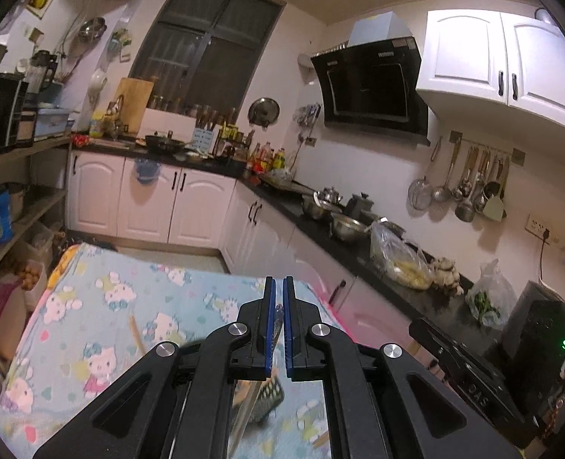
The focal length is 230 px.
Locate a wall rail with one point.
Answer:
(487, 147)

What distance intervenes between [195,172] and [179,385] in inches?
62.14

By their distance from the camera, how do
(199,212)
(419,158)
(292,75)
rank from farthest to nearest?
(292,75)
(199,212)
(419,158)

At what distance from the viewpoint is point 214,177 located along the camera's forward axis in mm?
1547

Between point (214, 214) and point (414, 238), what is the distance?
1344mm

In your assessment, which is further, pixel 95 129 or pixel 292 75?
pixel 292 75

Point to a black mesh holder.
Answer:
(272,396)

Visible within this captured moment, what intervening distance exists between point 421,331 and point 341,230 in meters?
0.64

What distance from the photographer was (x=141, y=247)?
1488mm

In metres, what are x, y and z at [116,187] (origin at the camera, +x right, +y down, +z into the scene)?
(-1.097, -0.283, 1.222)

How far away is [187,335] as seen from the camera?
0.41 m

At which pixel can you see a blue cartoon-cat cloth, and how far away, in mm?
[102,301], 371 mm

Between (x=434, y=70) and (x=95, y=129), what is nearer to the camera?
(x=434, y=70)

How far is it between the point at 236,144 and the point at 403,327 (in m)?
1.92

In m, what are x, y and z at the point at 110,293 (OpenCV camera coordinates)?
(-0.394, 0.147, 0.406)

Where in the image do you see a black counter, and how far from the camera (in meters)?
(352, 249), 0.736 meters

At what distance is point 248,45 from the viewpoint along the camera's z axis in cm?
172.2

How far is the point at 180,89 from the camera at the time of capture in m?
1.67

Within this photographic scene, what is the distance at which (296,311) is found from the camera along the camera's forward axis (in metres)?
0.09

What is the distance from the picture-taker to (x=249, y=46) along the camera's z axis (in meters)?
1.73

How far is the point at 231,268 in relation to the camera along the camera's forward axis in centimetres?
154.0
